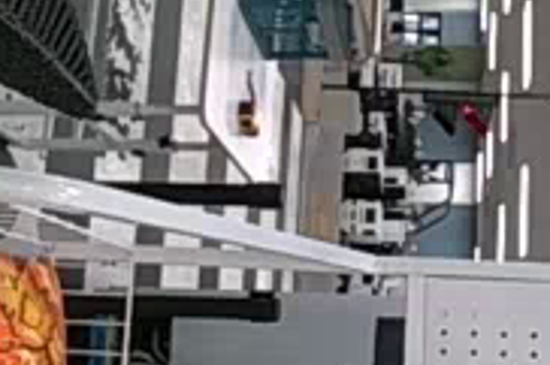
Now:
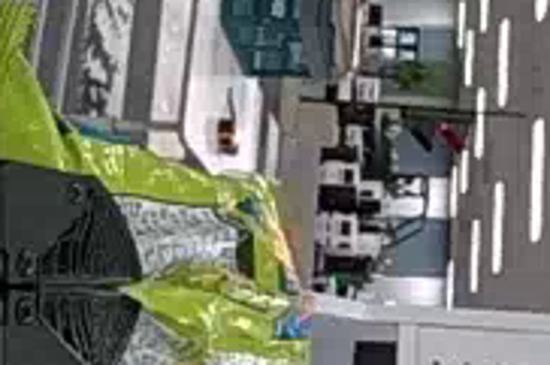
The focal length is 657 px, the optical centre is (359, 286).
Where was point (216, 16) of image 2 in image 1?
[234, 2]
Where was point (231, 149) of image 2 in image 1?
[251, 131]
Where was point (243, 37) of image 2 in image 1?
[261, 20]
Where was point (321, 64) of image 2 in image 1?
[340, 45]
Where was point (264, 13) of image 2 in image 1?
out of view
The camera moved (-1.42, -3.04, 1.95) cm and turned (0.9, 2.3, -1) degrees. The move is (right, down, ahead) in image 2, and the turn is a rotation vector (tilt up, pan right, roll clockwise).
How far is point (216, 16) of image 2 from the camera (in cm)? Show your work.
Match in image 1: (234, 2)
Lens distortion: small
With the camera's turn undone = (234, 2) rotated by (-0.9, -2.3, 1) degrees = (212, 10)
Parallax in y = 10 - 16 = -6 px, too small to triangulate
Depth by eye: about 164.4 cm
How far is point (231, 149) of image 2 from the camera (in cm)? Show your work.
Match in image 1: (251, 131)
Lens distortion: small
With the camera's turn undone = (251, 131) rotated by (-0.9, -2.3, 1) degrees = (227, 139)
Parallax in y = 139 - 149 = -10 px
Pixels from centre = 139 - 286 = -147 px
Depth = (focal length * move down - pixels from centre * move ahead) / parallax = (657 * (-3.04) - (-147) * 1.95) / (-10) = (-1997.28 - (-286.65)) / (-10) = -1710.63 / (-10) = 171.1 cm
